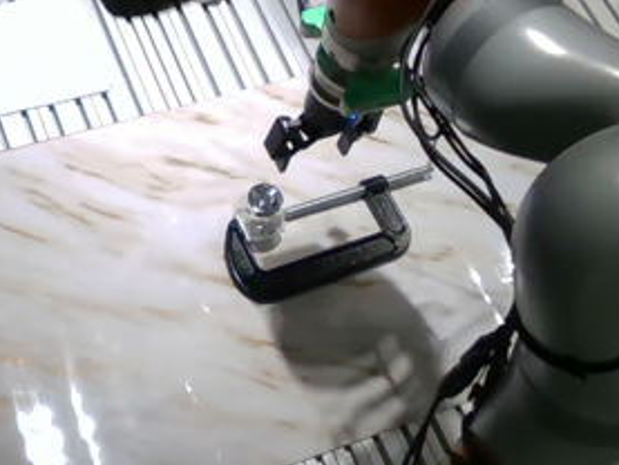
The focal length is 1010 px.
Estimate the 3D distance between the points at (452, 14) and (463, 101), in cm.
7.9
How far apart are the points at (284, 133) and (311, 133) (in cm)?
4.3
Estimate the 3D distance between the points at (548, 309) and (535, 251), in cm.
5.3
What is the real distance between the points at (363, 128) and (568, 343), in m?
0.579
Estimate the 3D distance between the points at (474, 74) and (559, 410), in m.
0.293
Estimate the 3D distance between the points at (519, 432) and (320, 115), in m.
0.475
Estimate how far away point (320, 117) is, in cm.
122.3
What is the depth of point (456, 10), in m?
0.880
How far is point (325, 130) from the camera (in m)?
1.256
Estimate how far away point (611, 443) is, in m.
0.867
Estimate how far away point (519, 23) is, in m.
0.840
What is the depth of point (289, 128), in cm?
123.6
